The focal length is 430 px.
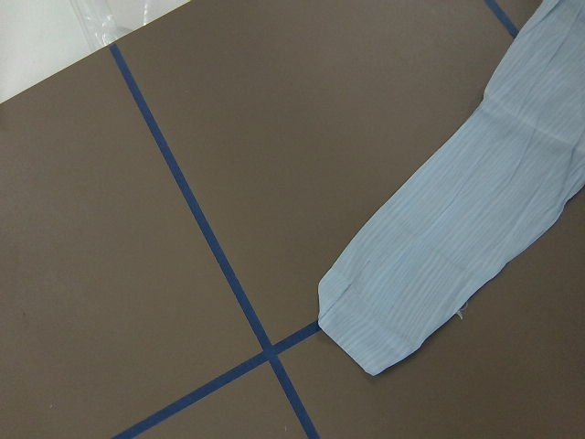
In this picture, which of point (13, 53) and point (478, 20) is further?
point (13, 53)

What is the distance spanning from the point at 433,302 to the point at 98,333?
339 mm

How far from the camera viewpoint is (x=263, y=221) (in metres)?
0.447

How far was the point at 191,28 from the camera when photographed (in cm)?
50.1

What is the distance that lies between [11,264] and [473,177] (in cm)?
49.8

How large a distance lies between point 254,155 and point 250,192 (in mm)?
42

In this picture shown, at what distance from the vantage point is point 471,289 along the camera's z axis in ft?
1.364

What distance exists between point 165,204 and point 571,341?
42.6 cm

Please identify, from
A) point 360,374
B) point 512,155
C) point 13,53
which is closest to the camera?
point 360,374

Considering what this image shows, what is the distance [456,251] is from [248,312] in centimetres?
21.7

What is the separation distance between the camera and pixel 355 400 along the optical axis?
15.94 inches

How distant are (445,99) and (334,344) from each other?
28.5 centimetres

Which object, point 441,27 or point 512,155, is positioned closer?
point 512,155

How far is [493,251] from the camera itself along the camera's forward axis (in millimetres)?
422

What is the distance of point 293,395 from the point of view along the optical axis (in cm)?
41.0

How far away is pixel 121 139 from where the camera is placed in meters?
0.478

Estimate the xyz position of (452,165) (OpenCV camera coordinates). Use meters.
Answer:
(0.167, -0.059, 0.444)

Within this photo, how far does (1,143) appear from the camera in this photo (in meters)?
0.488

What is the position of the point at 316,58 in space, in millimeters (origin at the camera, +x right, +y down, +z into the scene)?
(27, -186, 481)

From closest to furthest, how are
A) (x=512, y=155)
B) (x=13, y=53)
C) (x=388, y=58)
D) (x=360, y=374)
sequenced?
(x=360, y=374)
(x=512, y=155)
(x=388, y=58)
(x=13, y=53)

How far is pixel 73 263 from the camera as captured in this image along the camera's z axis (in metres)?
0.452

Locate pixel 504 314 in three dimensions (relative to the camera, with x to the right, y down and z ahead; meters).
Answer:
(0.204, 0.089, 0.411)

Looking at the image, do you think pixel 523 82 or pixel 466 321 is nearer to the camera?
pixel 466 321
